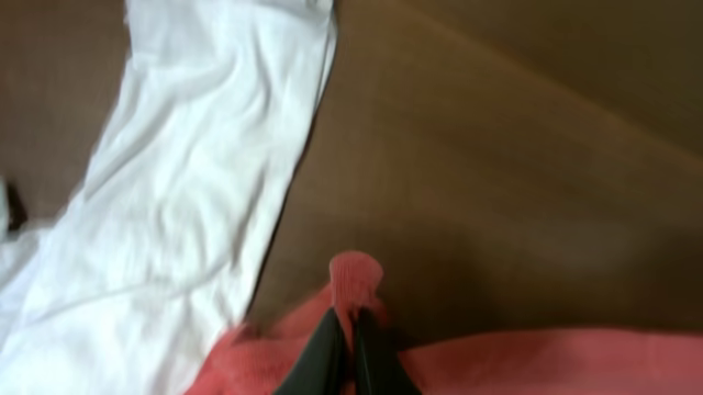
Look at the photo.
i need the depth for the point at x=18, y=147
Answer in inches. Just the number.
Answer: 9.4
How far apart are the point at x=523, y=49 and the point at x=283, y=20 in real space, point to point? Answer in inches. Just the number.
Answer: 8.1
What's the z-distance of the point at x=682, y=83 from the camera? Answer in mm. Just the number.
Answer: 333
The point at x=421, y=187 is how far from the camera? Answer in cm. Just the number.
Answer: 27.8
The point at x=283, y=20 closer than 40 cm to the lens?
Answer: Yes
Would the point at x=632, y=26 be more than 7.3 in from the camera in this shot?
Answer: Yes
